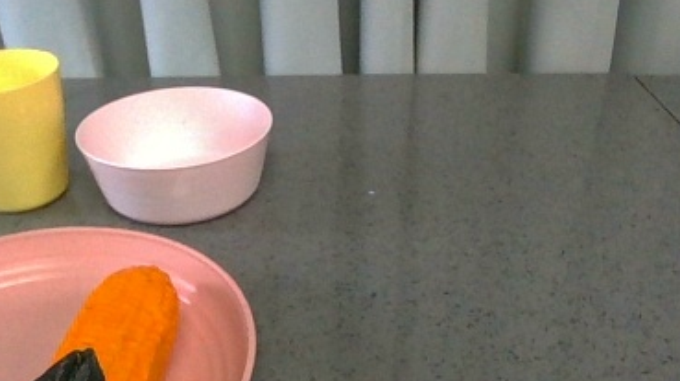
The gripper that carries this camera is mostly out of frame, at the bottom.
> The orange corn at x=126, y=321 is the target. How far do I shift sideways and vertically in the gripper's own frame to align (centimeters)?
It's 8.8 centimeters to the left and 12.6 centimeters down in the gripper's frame.
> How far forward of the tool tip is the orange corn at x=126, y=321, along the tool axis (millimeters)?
About 162 millimeters along the axis.
